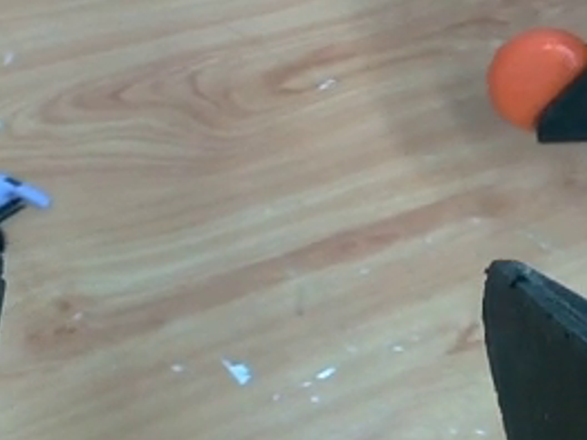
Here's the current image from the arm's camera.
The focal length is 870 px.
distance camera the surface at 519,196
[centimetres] Around 47.1cm.
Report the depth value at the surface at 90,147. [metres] That's 0.419m.
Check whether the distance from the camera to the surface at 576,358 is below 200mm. yes
